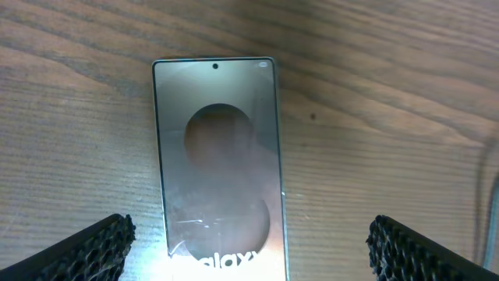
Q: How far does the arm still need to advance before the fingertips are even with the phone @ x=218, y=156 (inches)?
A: around 2.7 in
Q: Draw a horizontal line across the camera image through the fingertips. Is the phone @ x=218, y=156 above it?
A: yes
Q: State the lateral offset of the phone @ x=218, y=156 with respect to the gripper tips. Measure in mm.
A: left by 20 mm
